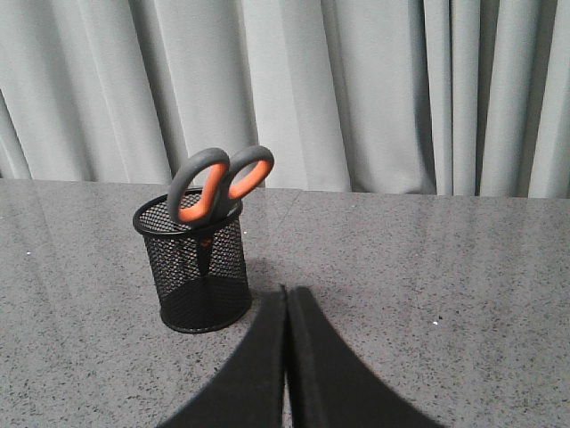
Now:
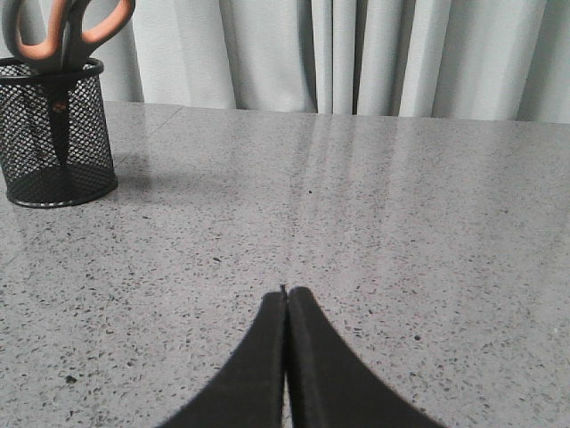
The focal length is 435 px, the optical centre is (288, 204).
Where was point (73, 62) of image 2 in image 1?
[219, 214]
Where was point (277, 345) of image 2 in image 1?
on the gripper
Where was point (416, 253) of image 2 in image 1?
out of view
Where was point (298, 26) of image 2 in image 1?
[415, 110]
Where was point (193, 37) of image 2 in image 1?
[311, 129]
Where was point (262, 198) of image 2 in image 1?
[390, 324]
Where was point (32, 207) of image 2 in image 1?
[182, 332]
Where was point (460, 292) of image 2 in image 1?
out of view
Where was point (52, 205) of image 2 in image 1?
[199, 330]
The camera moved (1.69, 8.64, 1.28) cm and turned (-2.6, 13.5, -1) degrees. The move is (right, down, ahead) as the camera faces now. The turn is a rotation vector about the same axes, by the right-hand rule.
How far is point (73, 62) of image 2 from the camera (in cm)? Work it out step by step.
Same point in image 1: (219, 214)
Lens distortion: small
Without the rotation = (219, 214) rotated by (2.6, -13.5, 1) degrees = (108, 192)
Parallax in y = 192 - 62 = 130 px
Pixels from centre = 192 - 204 = -12 px
Depth = (focal length * move down - pixels from centre * move ahead) / parallax = (435 * 8.64 - (-12) * 1.28) / 130 = (3758.4 - (-15.36)) / 130 = 3773.76 / 130 = 29.0 cm
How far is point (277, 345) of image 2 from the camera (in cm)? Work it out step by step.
Same point in image 1: it moves with the camera, so can't triangulate
Depth: about 8.5 cm
